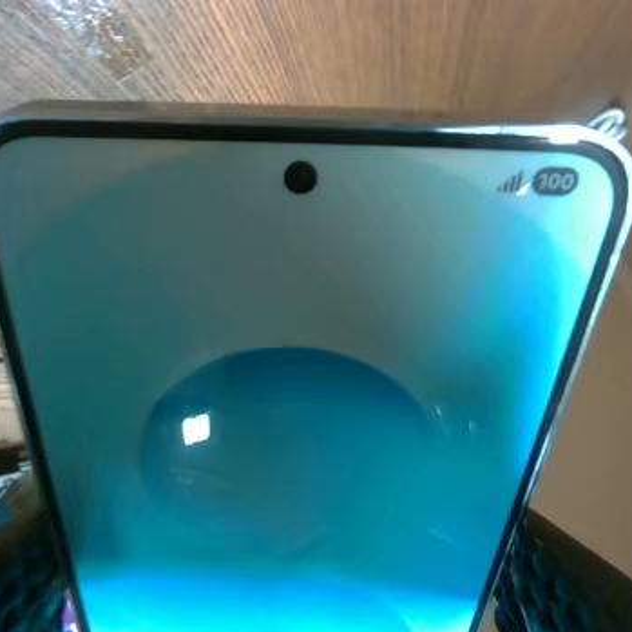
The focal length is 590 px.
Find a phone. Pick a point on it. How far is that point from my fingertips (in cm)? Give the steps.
Where the fingertips would meet: at (277, 535), depth ≈ 9.5 cm
Phone: at (296, 288), depth ≈ 6.9 cm
Ahead = object depth − fingertip depth = 6.9 − 9.5 = -2.6 cm
Right of the fingertips ≈ 0.2 cm
Down from the fingertips ≈ -3.8 cm
Straight-line distance = √(ahead² + right² + down²) = √((-2.6)² + 0.2² + (-3.8)²) = 4.6 cm
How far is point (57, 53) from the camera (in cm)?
18.7
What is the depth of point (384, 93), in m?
0.34
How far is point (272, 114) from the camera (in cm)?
6.1
